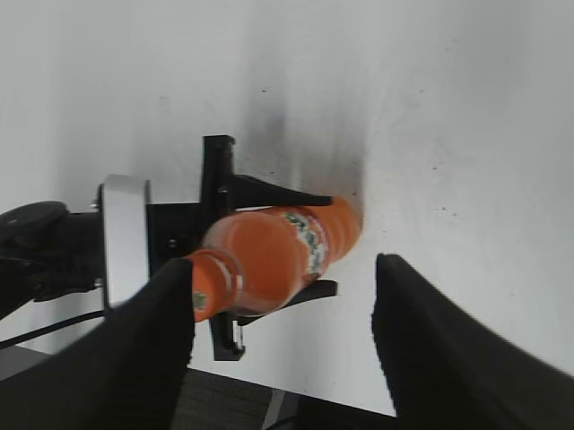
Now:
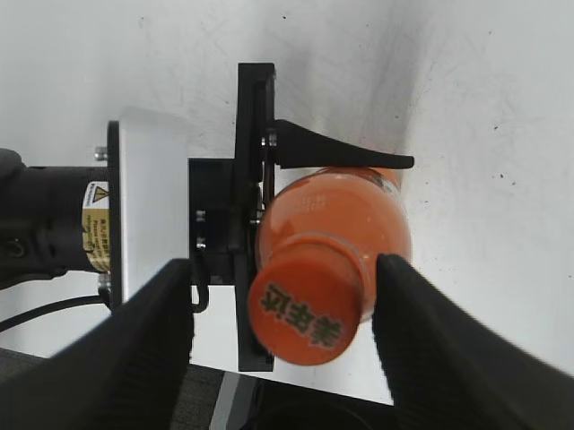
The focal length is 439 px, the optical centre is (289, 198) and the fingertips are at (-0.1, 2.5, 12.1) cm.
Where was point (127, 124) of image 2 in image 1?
[109, 186]
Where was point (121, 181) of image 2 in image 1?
[105, 224]
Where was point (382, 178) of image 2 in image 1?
[302, 213]
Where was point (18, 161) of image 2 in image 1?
[63, 209]
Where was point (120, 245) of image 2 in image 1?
[106, 269]
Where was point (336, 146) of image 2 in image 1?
[278, 190]
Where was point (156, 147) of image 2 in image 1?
[124, 198]
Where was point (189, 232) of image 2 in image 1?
[149, 258]
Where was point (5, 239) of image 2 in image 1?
[53, 263]
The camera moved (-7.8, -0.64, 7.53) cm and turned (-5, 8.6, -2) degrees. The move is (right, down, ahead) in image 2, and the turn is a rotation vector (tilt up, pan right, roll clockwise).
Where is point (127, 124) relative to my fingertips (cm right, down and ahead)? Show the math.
In image 1: (109, 186)
Lens distortion: small
Corrected for the turn = (109, 186) rotated by (5, -8.6, 2) degrees = (26, 137)
Parallax in x = 26 - 127 = -101 px
Pixels from centre = 26 - 289 = -263 px
Depth = (focal length * move right - pixels from centre * move ahead) / parallax = (439 * (-7.8) - (-263) * 7.53) / (-101) = (-3424.2 - (-1980.39)) / (-101) = -1443.81 / (-101) = 14.3 cm
Right of the camera = (x - centre x) * depth / focal length = (127 - 289) * 14.3 / 439 = -5.3 cm
Down from the camera = (y - centre y) * depth / focal length = (124 - 198) * 14.3 / 439 = -2.4 cm
From the fingertips = (right, down, depth) - fingertips = (-5.3, -2.4, 14.3) - (-0.1, 2.5, 12.1) = (-5.2, -4.9, 2.2) cm
If I closed now, would that point be between the fingertips? no
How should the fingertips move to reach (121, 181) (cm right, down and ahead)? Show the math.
In image 1: (105, 224)
Lens distortion: small
Corrected for the turn = (105, 224) rotated by (5, -8.6, 2) degrees = (22, 178)
Parallax in x = 22 - 121 = -99 px
Pixels from centre = 22 - 289 = -267 px
Depth = (focal length * move right - pixels from centre * move ahead) / parallax = (439 * (-7.8) - (-267) * 7.53) / (-99) = (-3424.2 - (-2010.51)) / (-99) = -1413.69 / (-99) = 14.3 cm
Right of the camera = (x - centre x) * depth / focal length = (121 - 289) * 14.3 / 439 = -5.5 cm
Down from the camera = (y - centre y) * depth / focal length = (181 - 198) * 14.3 / 439 = -0.6 cm
From the fingertips = (right, down, depth) - fingertips = (-5.5, -0.6, 14.3) - (-0.1, 2.5, 12.1) = (-5.4, -3.1, 2.2) cm
If I closed now, would that point be between the fingertips? no
